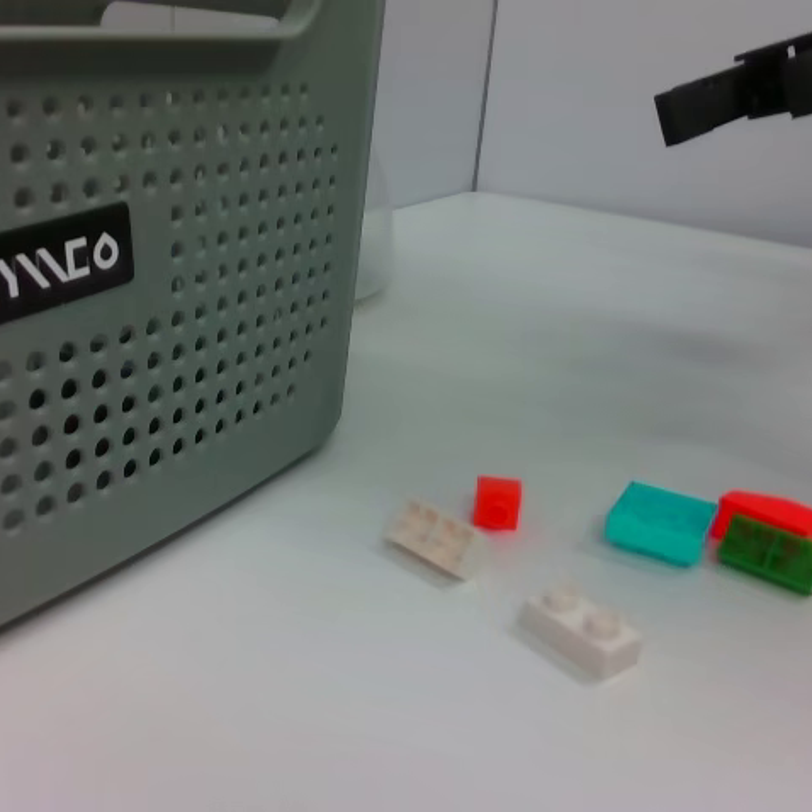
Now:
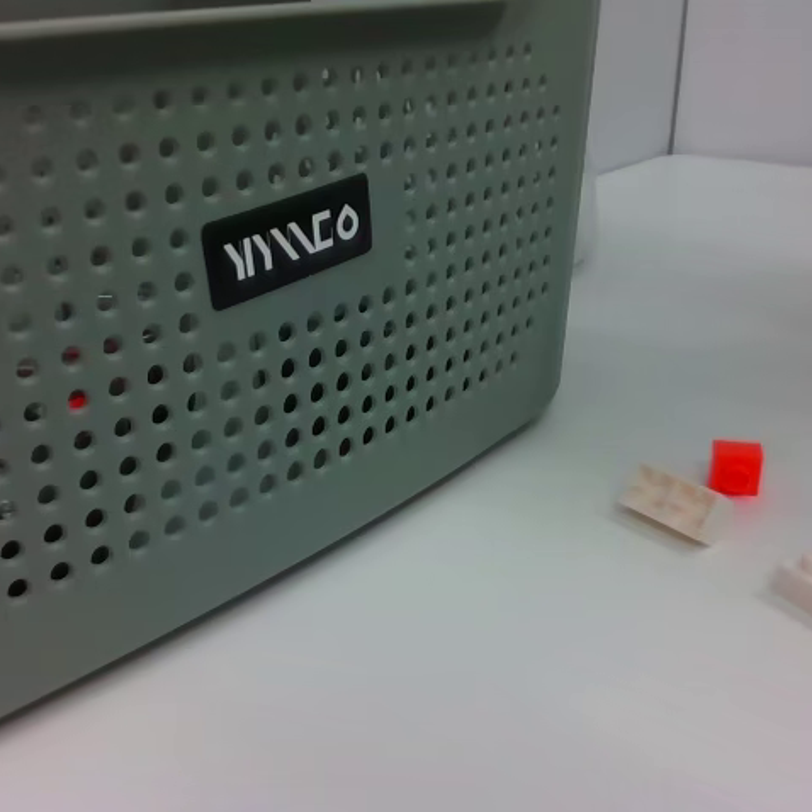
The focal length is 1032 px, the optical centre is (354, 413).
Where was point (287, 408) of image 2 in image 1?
[37, 440]
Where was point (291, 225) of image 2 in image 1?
[40, 251]
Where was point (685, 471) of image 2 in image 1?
[451, 505]
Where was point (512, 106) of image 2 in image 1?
[287, 143]
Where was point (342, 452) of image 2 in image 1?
[100, 485]
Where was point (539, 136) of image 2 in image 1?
[316, 175]
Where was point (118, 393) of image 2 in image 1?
out of view
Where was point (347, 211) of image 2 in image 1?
[105, 239]
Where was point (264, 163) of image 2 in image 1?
[9, 187]
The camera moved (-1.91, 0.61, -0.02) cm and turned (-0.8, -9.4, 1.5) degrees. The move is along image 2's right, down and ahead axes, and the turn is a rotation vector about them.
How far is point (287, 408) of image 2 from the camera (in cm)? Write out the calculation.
Same point in image 1: (37, 440)
Lens distortion: small
Without the rotation = (37, 440) rotated by (0.8, 9.4, -1.5) degrees = (216, 431)
Disparity in x = 216 - 287 = -71 px
Pixels from centre = 216 - 354 = -138 px
Depth = (focal length * move right - pixels from centre * move ahead) / disparity = (1032 * (-1.91) - (-138) * (-0.02)) / (-71) = (-1971.12 - 2.76) / (-71) = -1973.88 / (-71) = 27.8 cm
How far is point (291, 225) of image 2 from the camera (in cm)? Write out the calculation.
Same point in image 1: (40, 251)
Lens distortion: small
Without the rotation = (40, 251) rotated by (0.8, 9.4, -1.5) degrees = (213, 248)
Disparity in x = 213 - 291 = -78 px
Pixels from centre = 213 - 354 = -141 px
Depth = (focal length * move right - pixels from centre * move ahead) / disparity = (1032 * (-1.91) - (-141) * (-0.02)) / (-78) = (-1971.12 - 2.82) / (-78) = -1973.94 / (-78) = 25.3 cm
